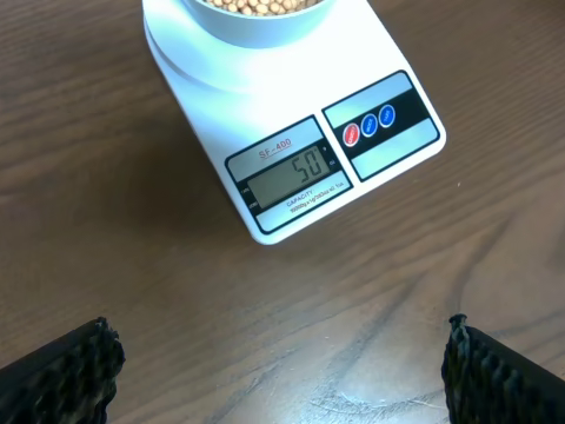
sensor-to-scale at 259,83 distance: 0.244 metres
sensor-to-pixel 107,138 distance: 0.263 metres
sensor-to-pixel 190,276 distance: 0.250 metres
